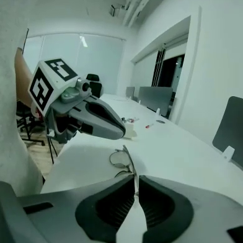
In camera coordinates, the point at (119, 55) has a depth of 94.0 in.
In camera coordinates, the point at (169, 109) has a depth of 29.0 in.
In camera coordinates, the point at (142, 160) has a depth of 9.1 in.
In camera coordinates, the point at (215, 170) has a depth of 7.1 in.
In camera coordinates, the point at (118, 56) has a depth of 94.1 in.
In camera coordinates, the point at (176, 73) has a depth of 40.7 in.
